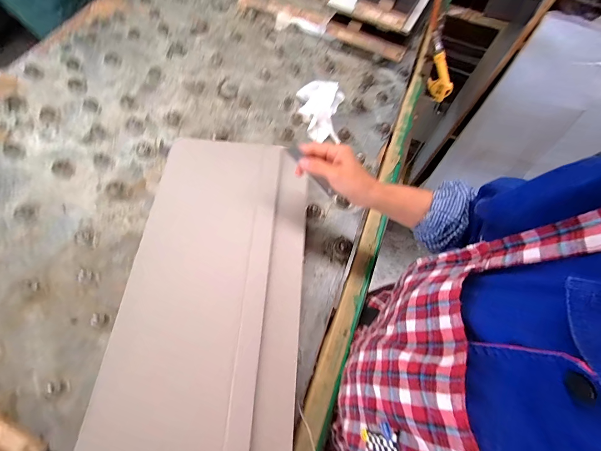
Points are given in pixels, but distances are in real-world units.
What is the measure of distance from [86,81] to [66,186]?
277 mm

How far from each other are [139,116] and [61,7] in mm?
1830

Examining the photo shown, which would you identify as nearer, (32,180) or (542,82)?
(32,180)

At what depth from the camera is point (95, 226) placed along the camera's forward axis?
19.71 inches

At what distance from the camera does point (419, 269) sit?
1.008 feet

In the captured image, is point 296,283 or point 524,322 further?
point 296,283

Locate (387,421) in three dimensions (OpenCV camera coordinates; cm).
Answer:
(7.0, 15.6, 22.7)

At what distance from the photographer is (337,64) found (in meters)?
0.728

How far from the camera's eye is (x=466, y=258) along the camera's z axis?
262 millimetres

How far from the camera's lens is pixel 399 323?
266mm

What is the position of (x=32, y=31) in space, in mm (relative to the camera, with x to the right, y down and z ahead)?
(-1576, -1144, 1674)

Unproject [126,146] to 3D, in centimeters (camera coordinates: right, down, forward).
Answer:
(-35.5, -16.1, 57.9)

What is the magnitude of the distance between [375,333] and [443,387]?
11.1cm

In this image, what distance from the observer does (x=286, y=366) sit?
0.428 meters

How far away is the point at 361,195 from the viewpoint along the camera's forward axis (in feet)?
1.317

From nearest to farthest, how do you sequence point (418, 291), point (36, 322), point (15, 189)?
point (418, 291) → point (36, 322) → point (15, 189)

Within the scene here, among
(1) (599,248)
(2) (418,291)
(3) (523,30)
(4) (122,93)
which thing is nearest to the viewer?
(1) (599,248)

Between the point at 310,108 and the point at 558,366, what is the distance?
596mm

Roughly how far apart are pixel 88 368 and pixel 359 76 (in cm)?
79.2

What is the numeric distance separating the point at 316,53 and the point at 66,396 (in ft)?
2.759

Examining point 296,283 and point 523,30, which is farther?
point 523,30

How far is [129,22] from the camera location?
2.394 ft

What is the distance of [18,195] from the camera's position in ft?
1.698
